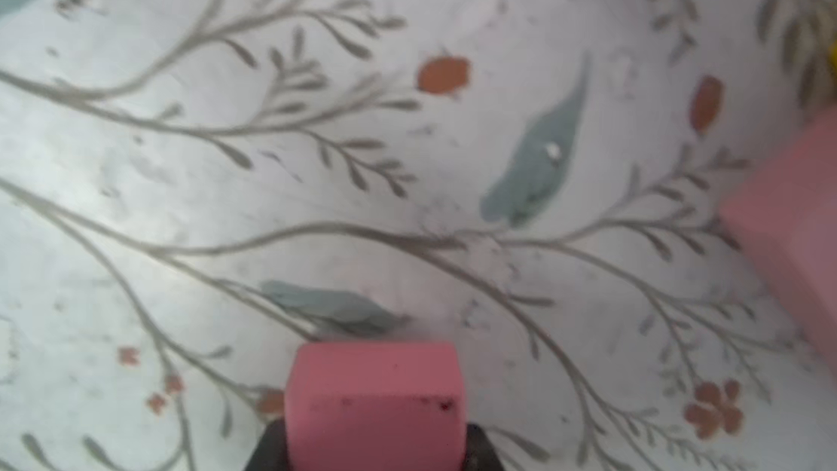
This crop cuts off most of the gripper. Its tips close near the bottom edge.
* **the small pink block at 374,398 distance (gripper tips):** 2.7 cm.
